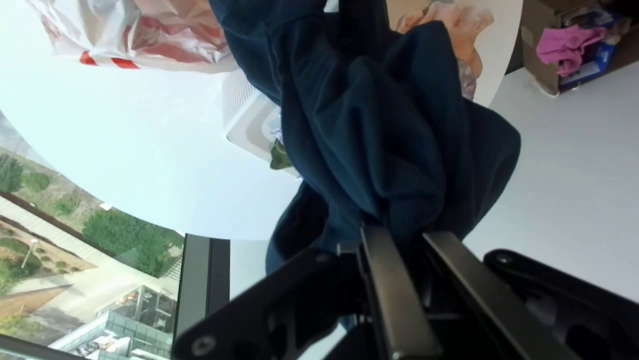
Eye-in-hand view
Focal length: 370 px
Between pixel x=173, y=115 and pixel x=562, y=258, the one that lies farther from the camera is pixel x=562, y=258.
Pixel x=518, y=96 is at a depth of 158 cm.
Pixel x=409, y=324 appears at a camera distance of 8 cm.
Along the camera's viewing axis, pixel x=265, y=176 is 90 cm out.
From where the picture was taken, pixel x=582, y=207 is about 123 cm away.
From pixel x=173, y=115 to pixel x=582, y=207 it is 129 cm.
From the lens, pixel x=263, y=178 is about 91 cm away.
